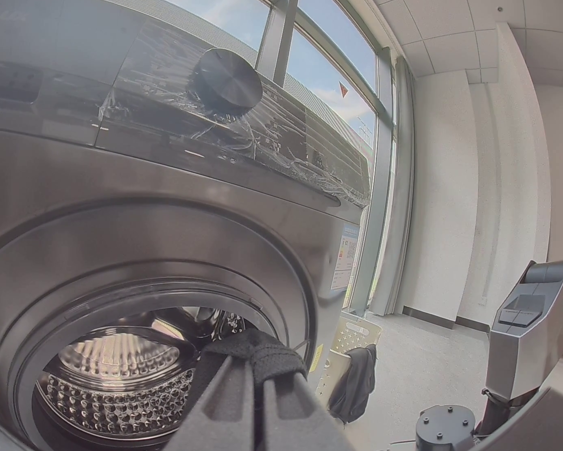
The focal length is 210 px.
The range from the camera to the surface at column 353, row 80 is 146 cm.
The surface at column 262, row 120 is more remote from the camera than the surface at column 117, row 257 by 6 cm.
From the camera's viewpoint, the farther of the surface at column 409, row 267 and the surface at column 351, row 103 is the surface at column 409, row 267.
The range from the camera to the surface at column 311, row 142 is 25 cm.
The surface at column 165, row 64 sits 12 cm from the camera.
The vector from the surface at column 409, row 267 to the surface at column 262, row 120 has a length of 230 cm.
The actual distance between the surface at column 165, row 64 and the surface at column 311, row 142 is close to 18 cm.
